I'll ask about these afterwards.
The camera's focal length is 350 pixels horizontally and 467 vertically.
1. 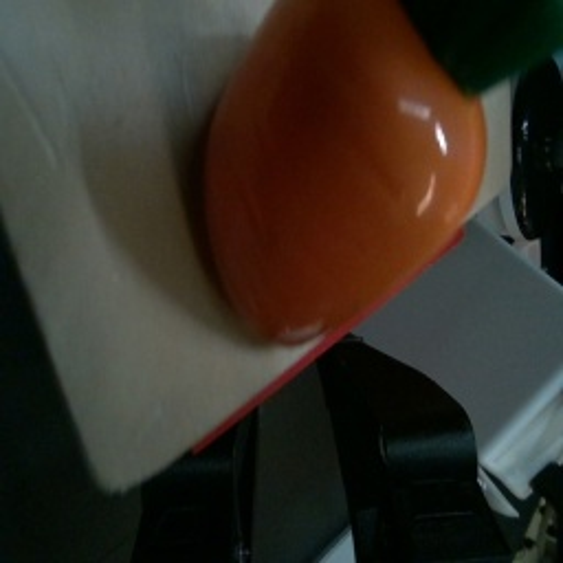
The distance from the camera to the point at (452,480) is 7.1 cm.
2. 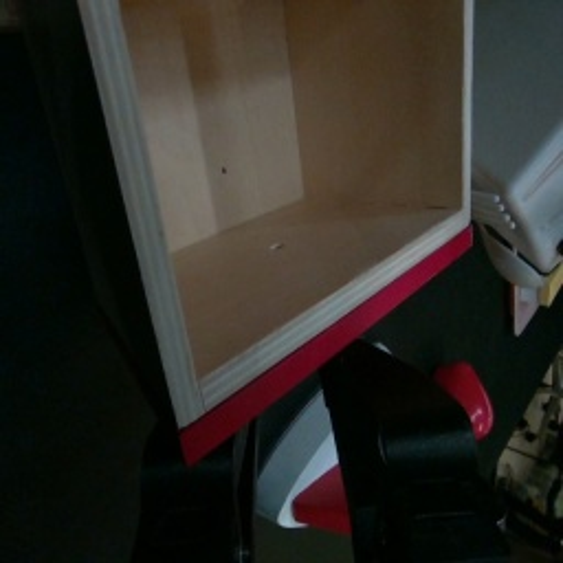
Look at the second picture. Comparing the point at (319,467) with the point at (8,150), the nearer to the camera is the point at (8,150).
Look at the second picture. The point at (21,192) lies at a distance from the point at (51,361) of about 4.3 cm.
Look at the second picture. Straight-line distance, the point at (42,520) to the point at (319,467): 12.0 cm.
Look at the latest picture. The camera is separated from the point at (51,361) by 11.6 cm.
